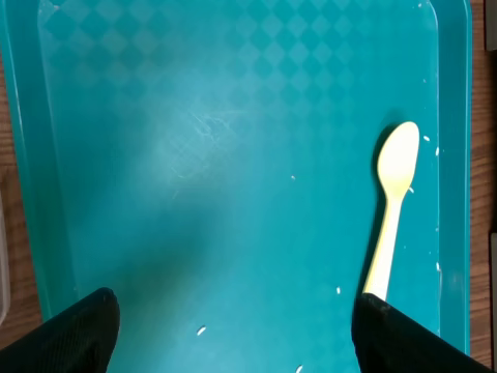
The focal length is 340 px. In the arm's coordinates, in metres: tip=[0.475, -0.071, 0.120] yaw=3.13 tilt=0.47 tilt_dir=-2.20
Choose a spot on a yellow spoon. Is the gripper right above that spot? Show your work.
Yellow spoon: pixel (398, 155)
Spot straight below the gripper: (180, 226)
Error right in the image: about 0.152 m
Error up in the image: about 0.046 m
Image right, in the arm's axes = (cos(yaw), sin(yaw)) = (cos(3.13), sin(3.13)) = (-1.000, 0.012)
Image up, in the arm's axes = (-sin(yaw), cos(yaw)) = (-0.012, -1.000)
Move = error right * image right + error up * image up = 0.152 * (-1.000, 0.012) + 0.046 * (-0.012, -1.000) = (-0.153, -0.044) m
Target = tip + move = (0.475, -0.071) + (-0.153, -0.044) = (0.322, -0.115) m
Distance to move = sqrt((-0.153)^2 + (-0.044)^2) = 0.159 m
Lined up (within 0.02 m)? 0.159 >= 0.02, so no
